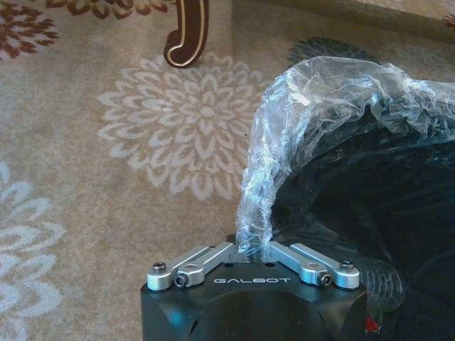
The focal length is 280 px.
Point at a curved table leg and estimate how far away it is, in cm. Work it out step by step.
Position in the image: (185, 42)
Edge pixels: (176, 29), (206, 37)
Size in pixels = √((206 - 176)² + (37 - 29)²) = 31 px
Actual size ≈ 6.8 cm
Depth = focal length · actual size / size in pixels = 280 · 6.8 / 31 = 61.4 cm
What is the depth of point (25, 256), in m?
0.40
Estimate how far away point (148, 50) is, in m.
0.71
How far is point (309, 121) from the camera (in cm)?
16.2
